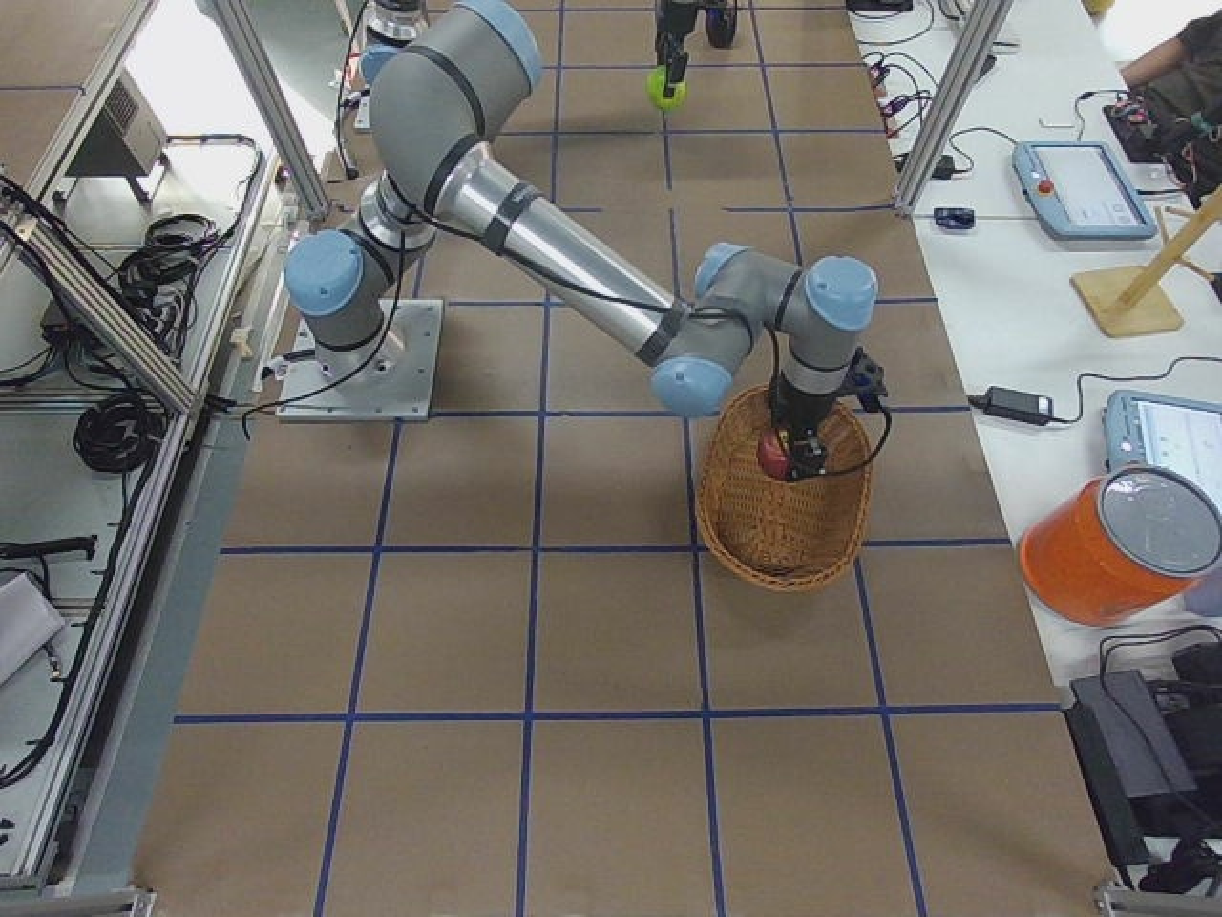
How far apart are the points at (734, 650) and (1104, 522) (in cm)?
52.1
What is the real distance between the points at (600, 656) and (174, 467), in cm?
151.8
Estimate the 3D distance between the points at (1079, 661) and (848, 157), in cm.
105.7
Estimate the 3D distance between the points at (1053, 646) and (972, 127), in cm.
123.1
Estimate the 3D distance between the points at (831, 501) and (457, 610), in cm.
58.4
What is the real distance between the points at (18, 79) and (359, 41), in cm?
90.1
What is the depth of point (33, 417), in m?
1.96
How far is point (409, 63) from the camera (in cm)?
69.7
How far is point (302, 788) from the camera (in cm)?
90.7
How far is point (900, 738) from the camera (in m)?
0.93
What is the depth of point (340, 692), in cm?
96.1
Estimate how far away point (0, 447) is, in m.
1.89
